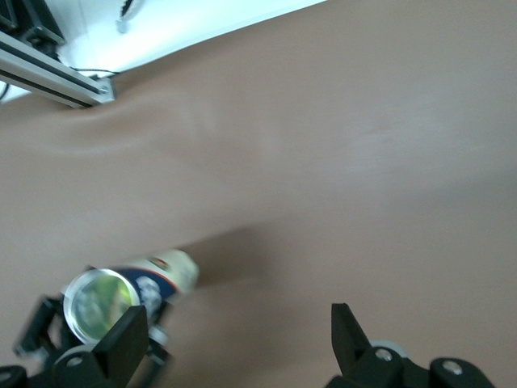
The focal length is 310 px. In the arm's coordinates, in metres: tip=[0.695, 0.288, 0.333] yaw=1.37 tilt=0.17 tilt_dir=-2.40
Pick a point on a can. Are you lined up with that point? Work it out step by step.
Can: at (99, 295)
Spot straight below the gripper: (279, 229)
Offset right in the image: about -0.161 m
Offset up in the image: about -0.039 m
Image right, in the arm's axes = (cos(yaw), sin(yaw)) = (cos(1.37), sin(1.37)) = (0.199, 0.980)
Image up, in the arm's axes = (-sin(yaw), cos(yaw)) = (-0.980, 0.199)
Move = offset right * image right + offset up * image up = -0.161 * (0.199, 0.980) + (-0.039) * (-0.980, 0.199) = (0.006, -0.166) m
New position = tip + move = (0.695, 0.288) + (0.006, -0.166) = (0.701, 0.122) m
Distance to move = sqrt(0.006^2 + (-0.166)^2) = 0.166 m
Lined up (within 0.02 m)? 0.166 >= 0.02, so no
